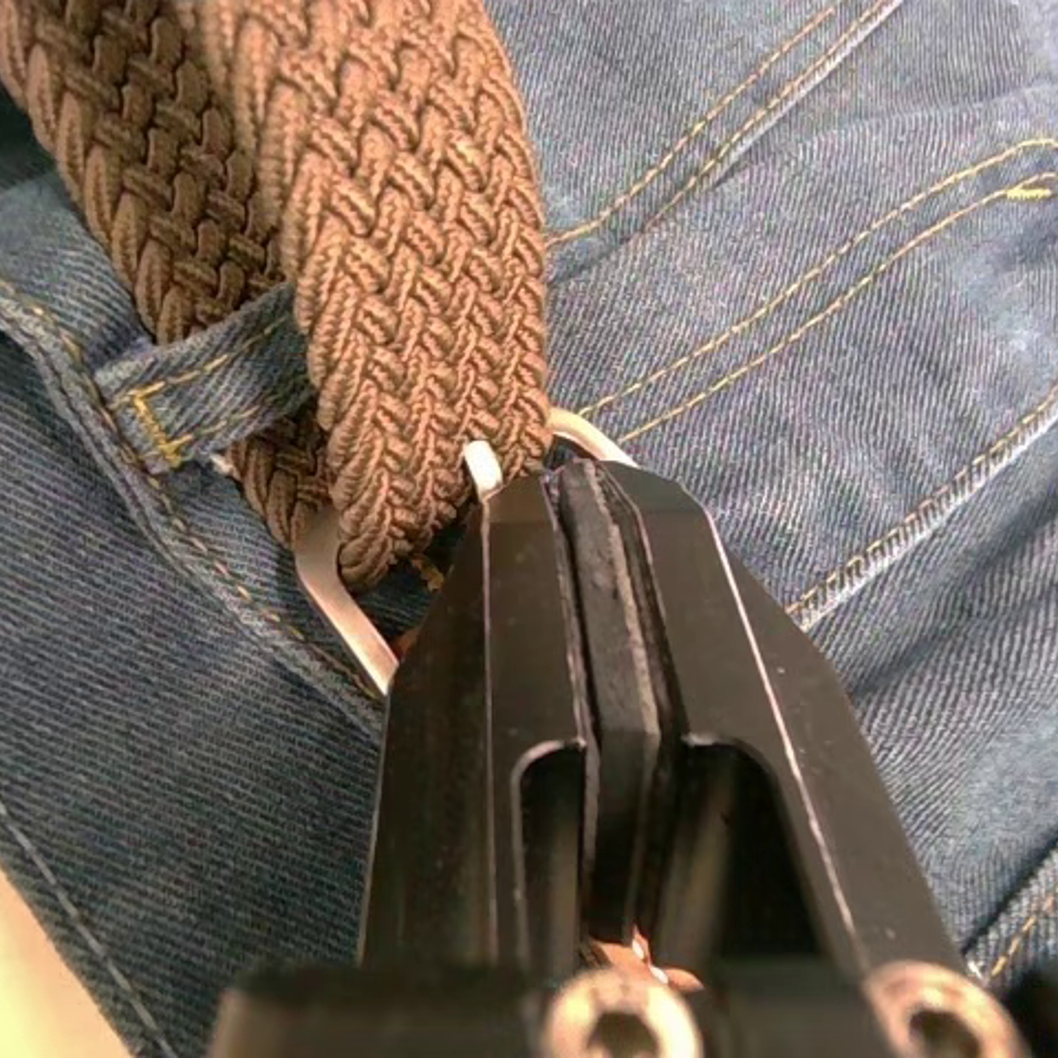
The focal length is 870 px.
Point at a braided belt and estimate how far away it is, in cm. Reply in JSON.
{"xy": [245, 144], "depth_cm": 7.2}
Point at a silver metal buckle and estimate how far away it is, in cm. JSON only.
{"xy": [318, 571], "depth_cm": 9.8}
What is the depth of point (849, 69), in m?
0.171
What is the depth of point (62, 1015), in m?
0.090
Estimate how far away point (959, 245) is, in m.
0.151
